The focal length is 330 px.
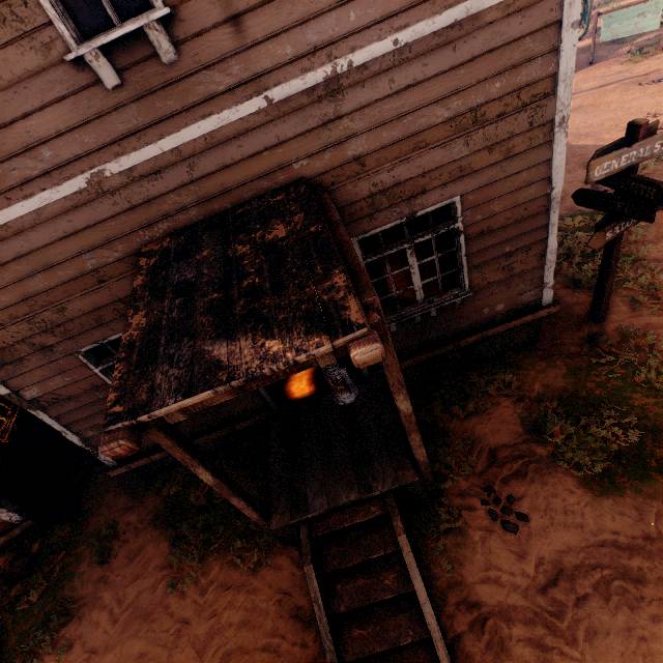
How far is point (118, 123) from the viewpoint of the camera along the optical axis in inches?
124

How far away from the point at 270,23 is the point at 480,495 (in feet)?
19.3

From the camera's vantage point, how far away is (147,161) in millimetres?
3352

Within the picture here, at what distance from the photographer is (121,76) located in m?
2.95

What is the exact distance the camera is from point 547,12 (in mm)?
3182

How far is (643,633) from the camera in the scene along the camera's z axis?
10.7 ft

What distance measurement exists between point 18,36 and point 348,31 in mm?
2742

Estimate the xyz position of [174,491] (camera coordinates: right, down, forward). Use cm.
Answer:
(-287, 293, 606)

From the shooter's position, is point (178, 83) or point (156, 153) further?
point (156, 153)

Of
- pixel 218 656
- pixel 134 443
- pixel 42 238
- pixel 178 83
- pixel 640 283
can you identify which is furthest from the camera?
pixel 640 283

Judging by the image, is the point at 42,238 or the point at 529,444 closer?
the point at 42,238

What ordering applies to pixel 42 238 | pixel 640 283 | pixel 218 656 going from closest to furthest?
1. pixel 42 238
2. pixel 218 656
3. pixel 640 283

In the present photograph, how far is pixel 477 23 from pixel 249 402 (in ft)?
18.2

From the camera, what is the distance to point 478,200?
4.17 m

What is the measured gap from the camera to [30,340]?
4293 mm

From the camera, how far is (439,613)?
388cm

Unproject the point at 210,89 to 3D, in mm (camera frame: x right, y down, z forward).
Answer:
(-1128, -2262, 3100)

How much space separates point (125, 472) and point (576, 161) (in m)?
15.2

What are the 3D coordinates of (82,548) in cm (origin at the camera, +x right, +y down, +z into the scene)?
(-439, 382, 584)

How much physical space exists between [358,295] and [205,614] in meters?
4.86

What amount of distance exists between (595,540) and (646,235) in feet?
21.9

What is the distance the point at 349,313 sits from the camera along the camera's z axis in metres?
2.33

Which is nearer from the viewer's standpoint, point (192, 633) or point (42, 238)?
point (42, 238)
